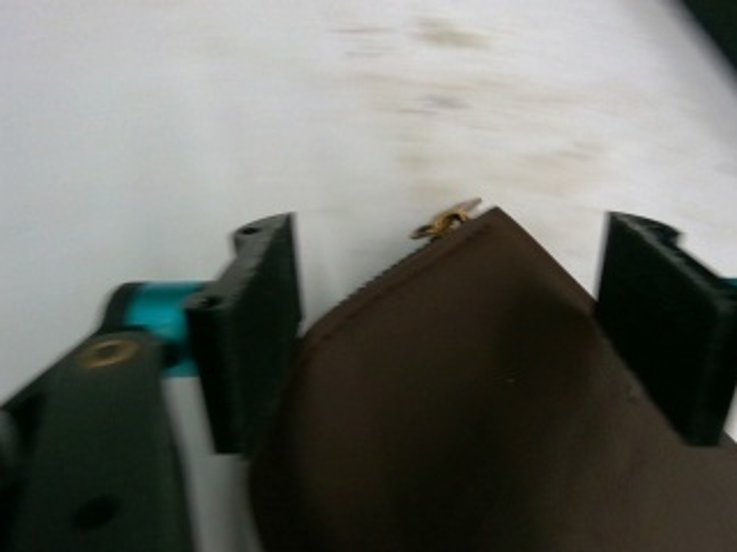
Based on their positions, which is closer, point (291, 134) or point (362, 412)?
point (362, 412)

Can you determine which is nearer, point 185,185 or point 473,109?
point 185,185

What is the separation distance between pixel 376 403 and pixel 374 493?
17mm

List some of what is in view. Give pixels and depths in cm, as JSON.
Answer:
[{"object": "brown pouch", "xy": [475, 389], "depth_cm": 10.5}]

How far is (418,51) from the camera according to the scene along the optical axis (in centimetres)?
16.7

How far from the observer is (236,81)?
0.151m

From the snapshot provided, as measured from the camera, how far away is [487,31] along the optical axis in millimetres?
176

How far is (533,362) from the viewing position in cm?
11.0

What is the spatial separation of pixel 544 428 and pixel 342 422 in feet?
0.141

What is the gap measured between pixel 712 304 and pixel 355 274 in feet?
0.261

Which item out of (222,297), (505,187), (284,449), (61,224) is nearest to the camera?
(222,297)

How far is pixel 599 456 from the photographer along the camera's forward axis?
10.3 cm

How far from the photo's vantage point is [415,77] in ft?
0.531

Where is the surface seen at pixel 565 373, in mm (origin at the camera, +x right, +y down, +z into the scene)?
(45, 22, 111)

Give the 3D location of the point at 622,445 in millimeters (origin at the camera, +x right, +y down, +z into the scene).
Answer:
(56, 37, 105)

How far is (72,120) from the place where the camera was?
0.452ft

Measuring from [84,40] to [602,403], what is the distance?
0.169 metres

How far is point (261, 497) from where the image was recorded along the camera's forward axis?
9.3cm
